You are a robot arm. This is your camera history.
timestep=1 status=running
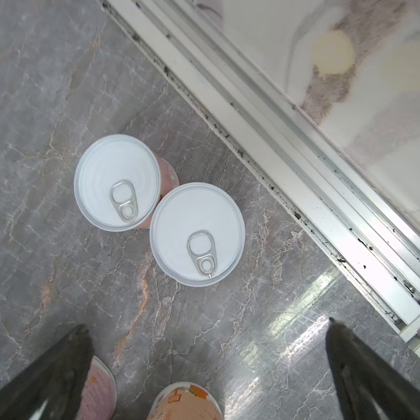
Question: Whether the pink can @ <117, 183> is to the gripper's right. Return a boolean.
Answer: false

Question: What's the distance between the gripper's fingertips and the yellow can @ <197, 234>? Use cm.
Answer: I'd put it at 9.9 centimetres.

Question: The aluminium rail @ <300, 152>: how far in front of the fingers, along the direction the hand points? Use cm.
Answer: 19.3 centimetres more.

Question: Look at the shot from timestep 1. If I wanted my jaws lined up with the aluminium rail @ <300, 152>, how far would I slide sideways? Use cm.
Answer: Approximately 10.3 centimetres to the right.

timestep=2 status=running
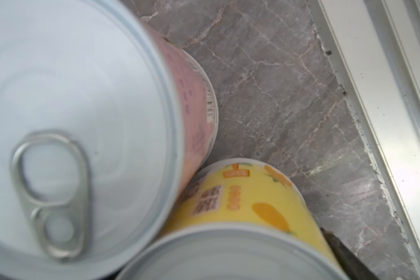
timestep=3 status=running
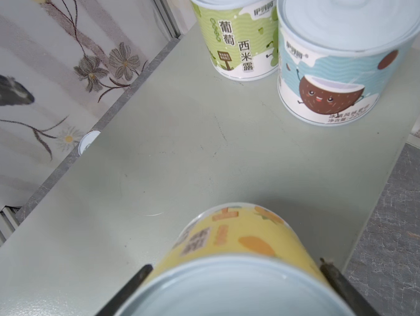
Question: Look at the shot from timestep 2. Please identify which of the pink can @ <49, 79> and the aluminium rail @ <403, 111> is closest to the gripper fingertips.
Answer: Pretty sure it's the pink can.

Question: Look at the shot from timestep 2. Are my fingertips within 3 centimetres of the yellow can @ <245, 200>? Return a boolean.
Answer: false

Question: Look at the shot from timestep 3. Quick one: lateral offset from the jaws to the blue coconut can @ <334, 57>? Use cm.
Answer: 4.8 centimetres to the right, approximately.

